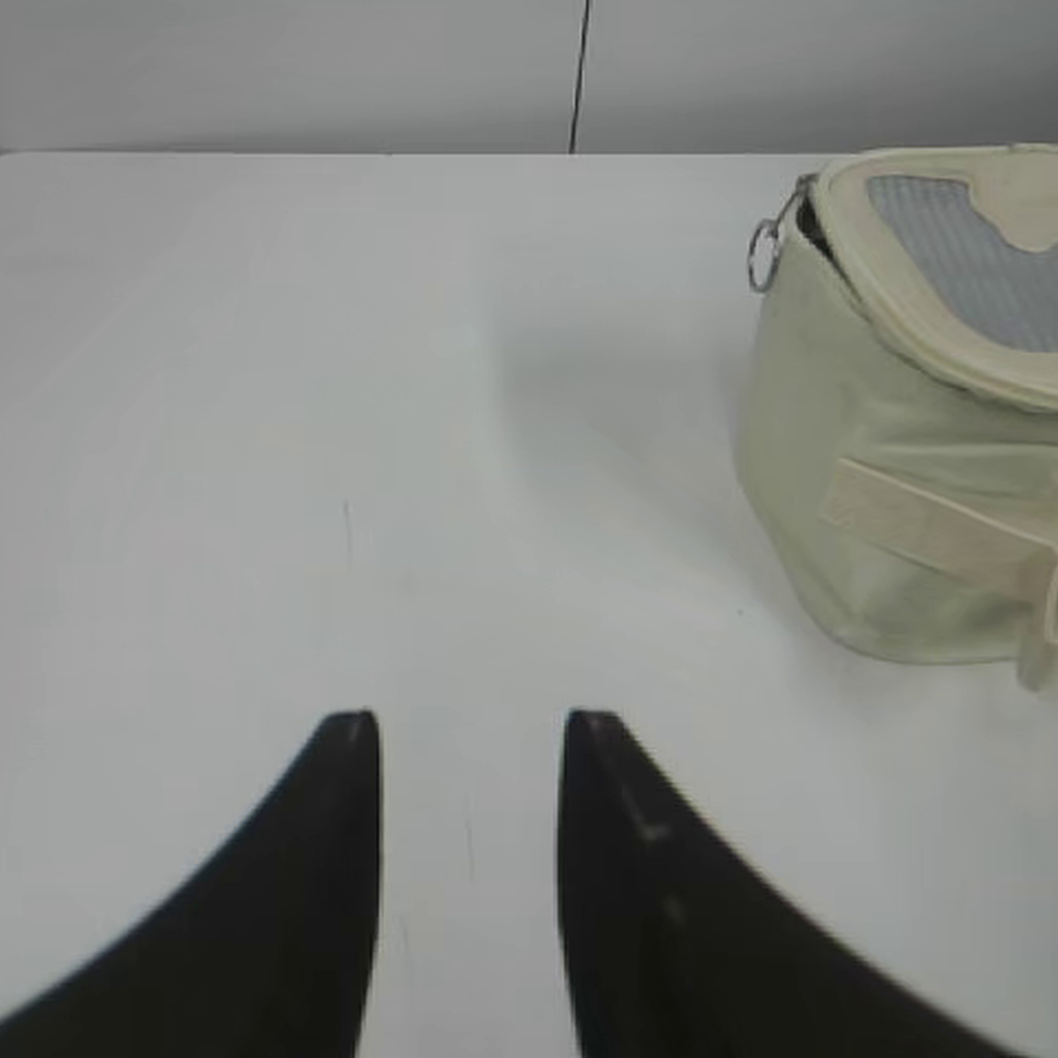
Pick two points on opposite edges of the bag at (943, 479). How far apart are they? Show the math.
True size ≈ 18.1 cm
Edges: (943, 148), (943, 664)
Apparent size = 664 − 148 = 516 px
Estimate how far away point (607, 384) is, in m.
0.523
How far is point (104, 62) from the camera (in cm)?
63.6
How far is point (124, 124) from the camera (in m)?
0.666
